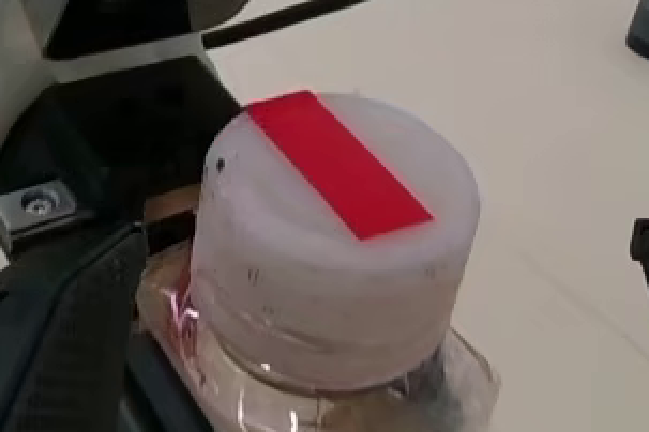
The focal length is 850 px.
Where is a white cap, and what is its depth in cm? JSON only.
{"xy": [328, 311], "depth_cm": 11.6}
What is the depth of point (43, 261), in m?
0.085
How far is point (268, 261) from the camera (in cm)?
11.6
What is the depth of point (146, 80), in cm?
18.0
